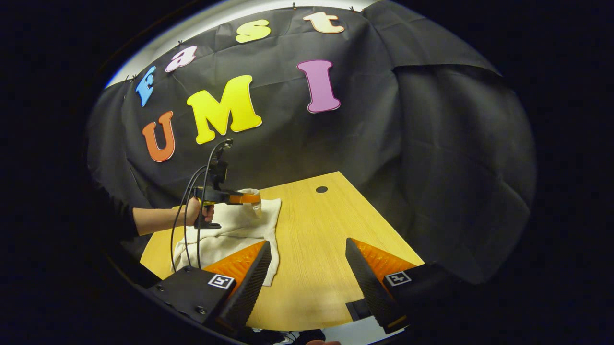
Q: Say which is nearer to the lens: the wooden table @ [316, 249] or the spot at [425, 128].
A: The wooden table @ [316, 249].
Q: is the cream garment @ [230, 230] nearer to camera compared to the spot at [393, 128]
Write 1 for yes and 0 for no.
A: 1
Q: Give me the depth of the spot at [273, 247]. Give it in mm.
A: About 388 millimetres.
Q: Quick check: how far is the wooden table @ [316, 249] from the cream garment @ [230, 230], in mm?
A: About 313 millimetres.
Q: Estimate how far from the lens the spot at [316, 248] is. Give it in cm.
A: About 37.5 centimetres.
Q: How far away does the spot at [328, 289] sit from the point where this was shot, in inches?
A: About 9.8 inches.
